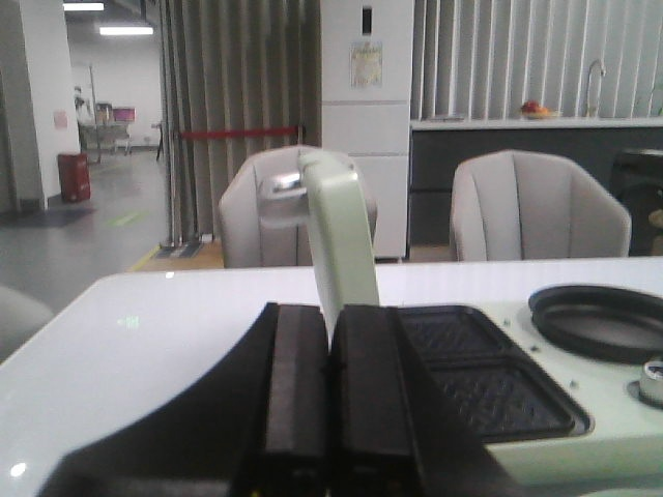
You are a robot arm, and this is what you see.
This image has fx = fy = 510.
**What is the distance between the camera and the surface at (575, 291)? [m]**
0.594

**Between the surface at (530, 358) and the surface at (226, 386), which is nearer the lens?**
surface at (226, 386)

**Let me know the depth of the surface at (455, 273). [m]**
0.896

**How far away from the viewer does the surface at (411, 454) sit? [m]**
0.071

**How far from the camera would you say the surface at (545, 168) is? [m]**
1.414

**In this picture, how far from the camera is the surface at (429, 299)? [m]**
0.774

